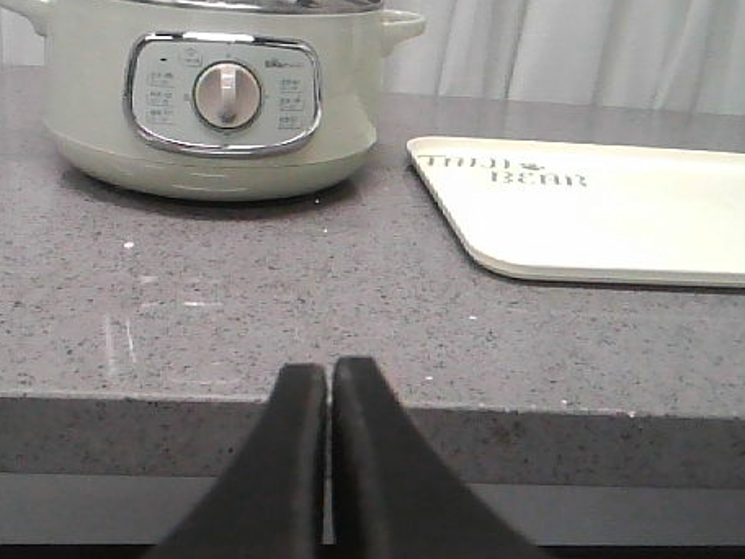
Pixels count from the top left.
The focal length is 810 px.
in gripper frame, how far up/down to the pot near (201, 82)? 1.3 inches down
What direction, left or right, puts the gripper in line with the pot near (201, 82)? Left
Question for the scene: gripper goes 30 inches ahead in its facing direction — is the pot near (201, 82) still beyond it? No
